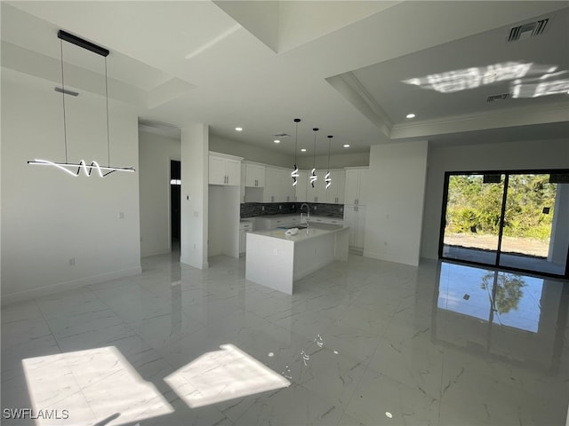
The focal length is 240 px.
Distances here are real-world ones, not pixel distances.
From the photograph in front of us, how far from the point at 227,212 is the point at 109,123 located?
301 cm

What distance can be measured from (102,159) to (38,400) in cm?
335

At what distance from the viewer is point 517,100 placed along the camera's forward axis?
386 centimetres

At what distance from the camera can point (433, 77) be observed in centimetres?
318

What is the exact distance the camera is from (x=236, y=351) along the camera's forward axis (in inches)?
97.1

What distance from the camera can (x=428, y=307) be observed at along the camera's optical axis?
3609 millimetres

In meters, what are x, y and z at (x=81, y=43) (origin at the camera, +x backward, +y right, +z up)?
(-2.72, -2.32, 1.95)

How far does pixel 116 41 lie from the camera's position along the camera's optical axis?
7.34 feet

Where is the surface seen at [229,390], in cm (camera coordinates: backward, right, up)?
(-200, -46, -149)

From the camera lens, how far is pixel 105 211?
13.3ft

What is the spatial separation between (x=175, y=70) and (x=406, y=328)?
419cm

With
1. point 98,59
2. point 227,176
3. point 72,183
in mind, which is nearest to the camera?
point 98,59

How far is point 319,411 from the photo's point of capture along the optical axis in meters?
1.81

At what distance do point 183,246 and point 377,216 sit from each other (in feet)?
16.2

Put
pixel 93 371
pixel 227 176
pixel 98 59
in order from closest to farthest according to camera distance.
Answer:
pixel 93 371 < pixel 98 59 < pixel 227 176

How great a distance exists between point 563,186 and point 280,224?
647 centimetres

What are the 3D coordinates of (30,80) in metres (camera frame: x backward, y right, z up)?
(-3.12, -3.34, 1.75)

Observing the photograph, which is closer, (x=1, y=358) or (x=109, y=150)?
(x=1, y=358)

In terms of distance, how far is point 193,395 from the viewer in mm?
1925

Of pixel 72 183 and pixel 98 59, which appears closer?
pixel 98 59

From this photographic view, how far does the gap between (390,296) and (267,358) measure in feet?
8.21

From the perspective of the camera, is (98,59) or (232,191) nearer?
(98,59)

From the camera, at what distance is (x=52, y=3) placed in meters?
1.88
